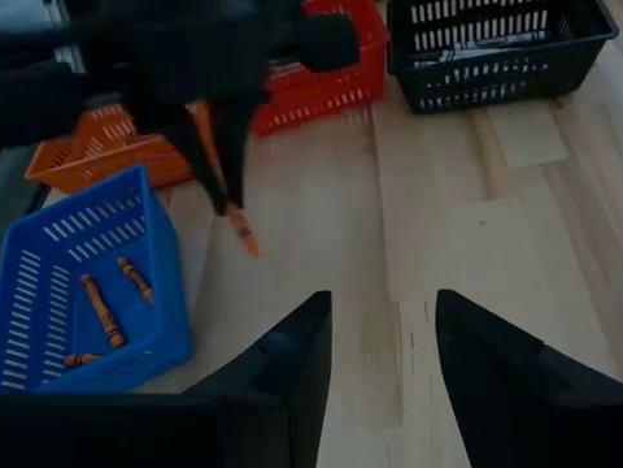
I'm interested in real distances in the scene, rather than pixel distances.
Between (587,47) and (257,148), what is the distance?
10.45 inches

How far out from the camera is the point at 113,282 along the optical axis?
34.0 cm

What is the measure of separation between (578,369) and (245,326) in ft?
0.777

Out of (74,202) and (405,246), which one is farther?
(74,202)

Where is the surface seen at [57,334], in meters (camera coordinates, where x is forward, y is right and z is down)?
(0.311, -0.179, 0.071)

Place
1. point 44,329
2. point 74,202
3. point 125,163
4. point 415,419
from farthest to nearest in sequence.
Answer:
point 125,163 > point 74,202 > point 44,329 > point 415,419

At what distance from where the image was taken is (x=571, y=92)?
0.312 m

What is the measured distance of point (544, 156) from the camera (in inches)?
11.23

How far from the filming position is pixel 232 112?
0.762 ft

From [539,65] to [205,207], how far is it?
0.908 feet

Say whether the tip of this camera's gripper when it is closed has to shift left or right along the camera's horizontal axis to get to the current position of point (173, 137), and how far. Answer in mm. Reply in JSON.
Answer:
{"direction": "left", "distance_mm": 93}

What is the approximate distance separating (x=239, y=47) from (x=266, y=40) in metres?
0.012

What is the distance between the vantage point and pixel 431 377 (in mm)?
224

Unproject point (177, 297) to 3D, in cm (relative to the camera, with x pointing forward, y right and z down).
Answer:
(28.7, -8.8, 4.2)

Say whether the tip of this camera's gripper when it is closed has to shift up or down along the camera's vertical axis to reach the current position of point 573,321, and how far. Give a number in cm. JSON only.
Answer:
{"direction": "down", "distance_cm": 2.9}

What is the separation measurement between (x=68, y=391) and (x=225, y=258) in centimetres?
12.6

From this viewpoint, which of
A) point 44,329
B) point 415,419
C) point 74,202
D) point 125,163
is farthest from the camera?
point 125,163

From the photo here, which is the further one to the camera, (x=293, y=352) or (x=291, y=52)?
(x=291, y=52)

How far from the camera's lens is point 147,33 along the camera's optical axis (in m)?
0.183

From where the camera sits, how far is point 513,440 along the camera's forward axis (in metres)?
0.064

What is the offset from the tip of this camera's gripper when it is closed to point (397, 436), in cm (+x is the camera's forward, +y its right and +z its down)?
(10.5, 2.5, 8.5)

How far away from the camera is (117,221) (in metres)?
0.345

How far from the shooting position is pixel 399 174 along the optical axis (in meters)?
0.317

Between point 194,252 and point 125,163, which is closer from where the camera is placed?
point 194,252

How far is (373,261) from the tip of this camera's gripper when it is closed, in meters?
0.173

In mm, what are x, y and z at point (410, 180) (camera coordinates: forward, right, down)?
(310, 74, -40)

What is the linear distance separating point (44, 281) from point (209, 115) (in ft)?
0.633
